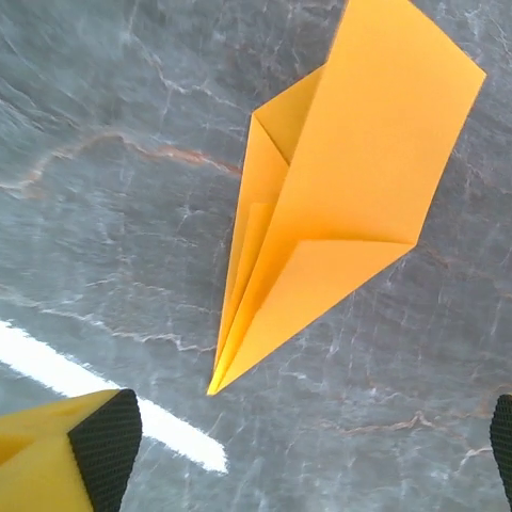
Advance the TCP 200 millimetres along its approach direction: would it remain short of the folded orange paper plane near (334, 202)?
no
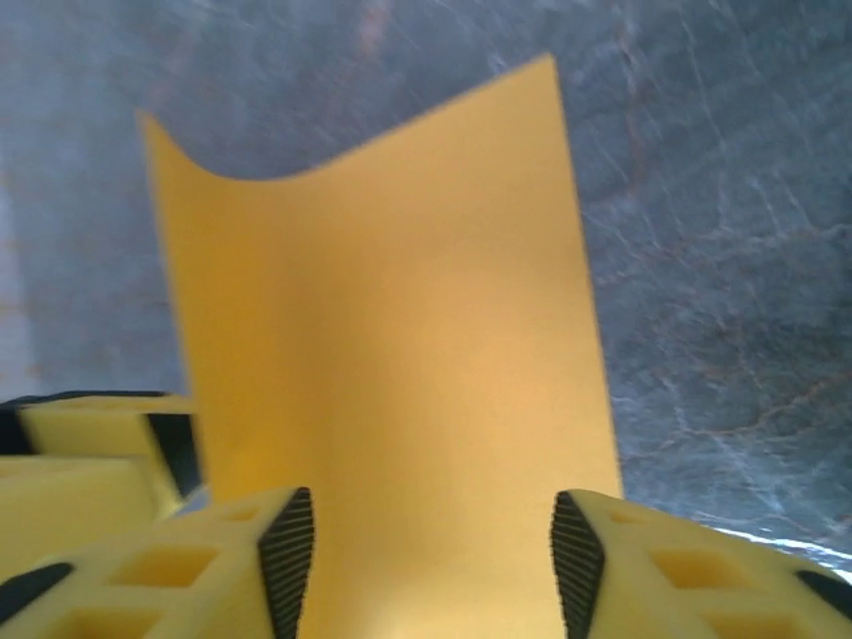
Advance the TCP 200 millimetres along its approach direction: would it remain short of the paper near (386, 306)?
no
